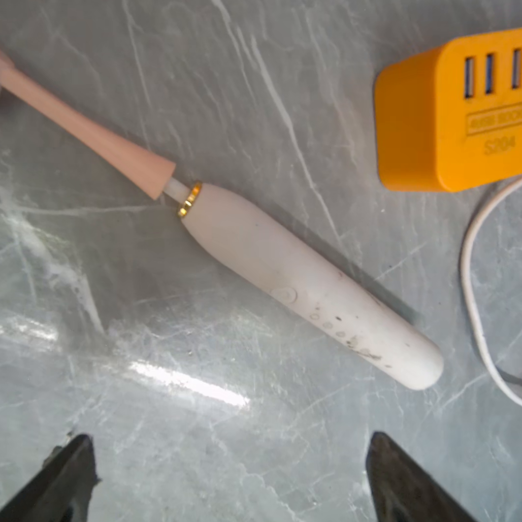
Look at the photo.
Q: Would the right arm have the shorter reach to the orange power strip, if arms stood at the photo's left and right edges? Answer in JSON.
A: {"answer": "yes"}
Q: To tap the orange power strip on the edge nearest to the gripper, which edge should the gripper aim for, left or right as seen by the camera? Answer in JSON.
A: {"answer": "left"}
